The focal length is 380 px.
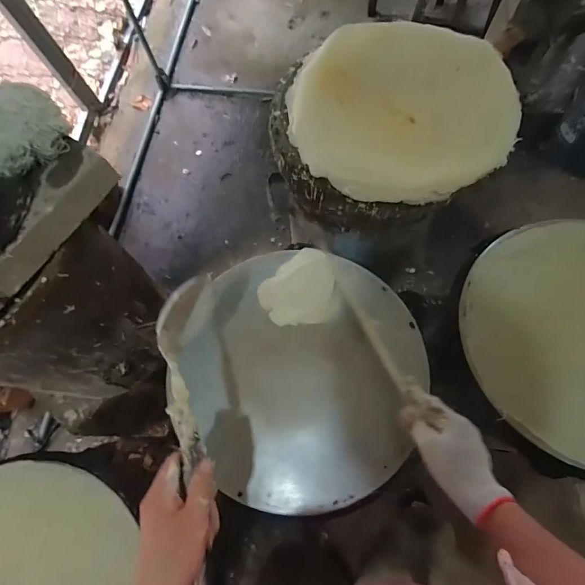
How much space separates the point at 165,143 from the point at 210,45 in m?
0.612

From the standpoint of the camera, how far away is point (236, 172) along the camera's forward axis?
5.290 ft

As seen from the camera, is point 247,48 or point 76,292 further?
point 247,48

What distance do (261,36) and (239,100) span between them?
15.58 inches

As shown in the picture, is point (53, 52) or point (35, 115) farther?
point (53, 52)

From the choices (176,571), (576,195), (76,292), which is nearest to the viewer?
(176,571)

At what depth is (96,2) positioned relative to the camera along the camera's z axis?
208.5cm

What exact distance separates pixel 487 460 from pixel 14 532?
623 millimetres

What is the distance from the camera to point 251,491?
52.4cm

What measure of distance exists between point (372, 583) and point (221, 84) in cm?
193.0

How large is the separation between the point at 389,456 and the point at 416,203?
1.288 ft

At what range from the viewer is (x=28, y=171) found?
55.5cm

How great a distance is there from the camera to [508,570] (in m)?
0.241

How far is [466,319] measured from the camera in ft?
1.951

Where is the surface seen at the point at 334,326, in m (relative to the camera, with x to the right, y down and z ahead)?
(0.065, 0.052, 0.594)

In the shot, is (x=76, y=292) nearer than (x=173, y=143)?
Yes

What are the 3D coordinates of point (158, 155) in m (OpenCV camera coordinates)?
(-0.591, -0.604, 1.679)

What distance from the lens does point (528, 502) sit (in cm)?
107.4

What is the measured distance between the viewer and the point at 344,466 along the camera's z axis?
0.532 meters

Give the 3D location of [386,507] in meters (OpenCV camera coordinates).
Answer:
(0.275, 0.631, 1.120)

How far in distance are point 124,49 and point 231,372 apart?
208.1cm

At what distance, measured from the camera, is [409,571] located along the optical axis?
19.75 inches

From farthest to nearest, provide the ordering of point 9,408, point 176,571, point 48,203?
point 9,408 > point 48,203 > point 176,571
